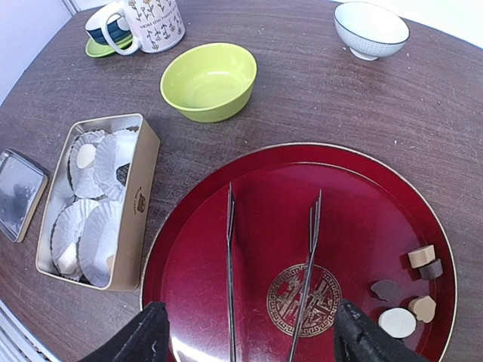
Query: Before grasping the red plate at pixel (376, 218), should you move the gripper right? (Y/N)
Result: Y.
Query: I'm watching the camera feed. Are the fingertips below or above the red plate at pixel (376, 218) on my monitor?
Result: Below.
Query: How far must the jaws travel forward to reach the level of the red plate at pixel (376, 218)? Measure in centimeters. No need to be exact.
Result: 14
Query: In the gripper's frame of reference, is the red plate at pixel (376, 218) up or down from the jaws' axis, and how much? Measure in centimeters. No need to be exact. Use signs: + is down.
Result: 4
